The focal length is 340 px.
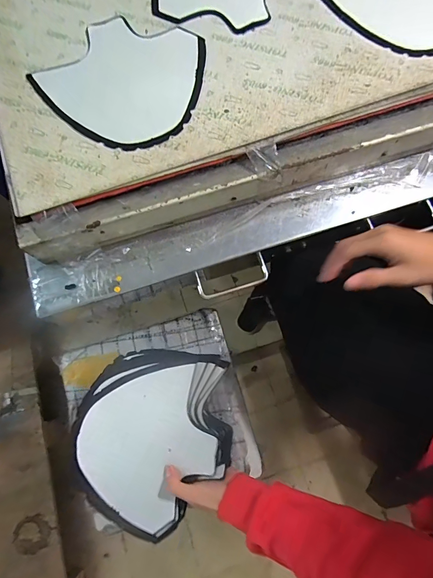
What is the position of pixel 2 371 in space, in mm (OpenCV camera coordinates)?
(-685, 265, 1100)

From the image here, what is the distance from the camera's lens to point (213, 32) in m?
0.46

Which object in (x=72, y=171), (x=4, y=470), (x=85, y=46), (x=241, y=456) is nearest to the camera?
(x=72, y=171)

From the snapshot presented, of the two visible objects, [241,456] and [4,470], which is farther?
[4,470]

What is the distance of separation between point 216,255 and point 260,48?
0.916 feet

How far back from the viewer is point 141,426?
476 mm

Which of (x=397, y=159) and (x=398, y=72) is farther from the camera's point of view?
(x=397, y=159)

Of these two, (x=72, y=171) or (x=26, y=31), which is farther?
(x=26, y=31)

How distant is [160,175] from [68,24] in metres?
0.26

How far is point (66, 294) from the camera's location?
46.8 cm

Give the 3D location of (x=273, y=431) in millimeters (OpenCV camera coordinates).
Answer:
(192, 475, 1145)

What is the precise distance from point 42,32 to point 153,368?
0.49 meters

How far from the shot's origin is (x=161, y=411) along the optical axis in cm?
47.8

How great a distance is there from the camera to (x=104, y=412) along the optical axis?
486 mm

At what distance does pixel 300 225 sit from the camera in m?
0.48

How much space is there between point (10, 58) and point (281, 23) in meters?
0.36

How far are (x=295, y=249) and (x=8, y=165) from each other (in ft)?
1.31

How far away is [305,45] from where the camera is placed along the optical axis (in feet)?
1.49

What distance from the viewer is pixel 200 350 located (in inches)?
24.77

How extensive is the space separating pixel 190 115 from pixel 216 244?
16.6 centimetres

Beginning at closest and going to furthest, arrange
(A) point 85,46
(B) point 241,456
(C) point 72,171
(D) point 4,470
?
(C) point 72,171 < (A) point 85,46 < (B) point 241,456 < (D) point 4,470

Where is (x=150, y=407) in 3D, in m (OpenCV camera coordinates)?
(-0.093, 0.166, 0.481)

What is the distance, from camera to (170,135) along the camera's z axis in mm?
423
